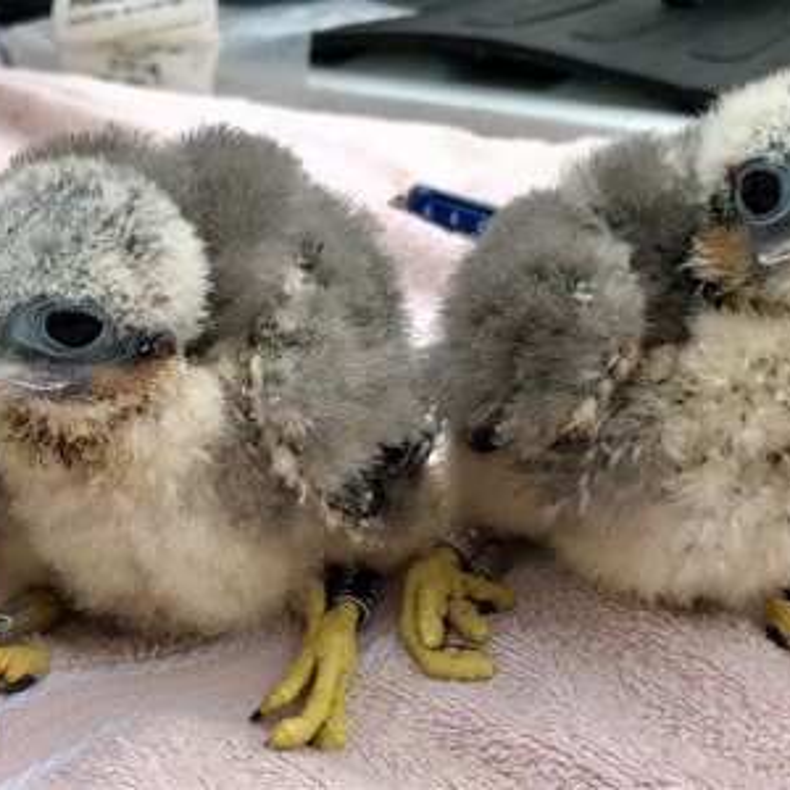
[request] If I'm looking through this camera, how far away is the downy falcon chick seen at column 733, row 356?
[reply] 32.3 centimetres
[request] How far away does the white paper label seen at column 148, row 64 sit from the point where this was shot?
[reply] 75.2 centimetres
